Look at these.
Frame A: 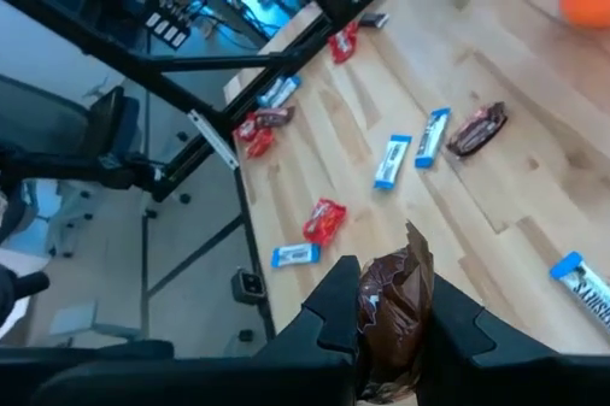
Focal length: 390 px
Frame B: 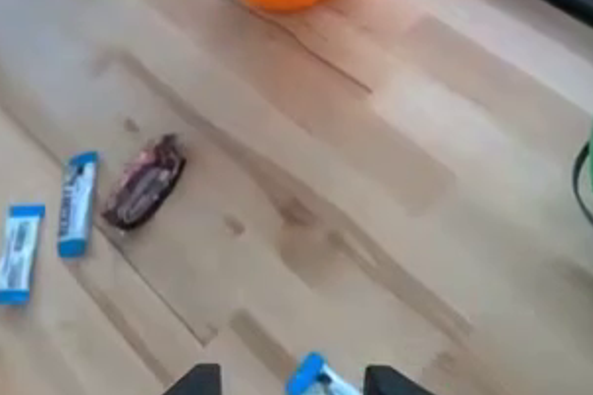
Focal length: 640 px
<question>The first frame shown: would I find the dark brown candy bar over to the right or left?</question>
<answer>Right.</answer>
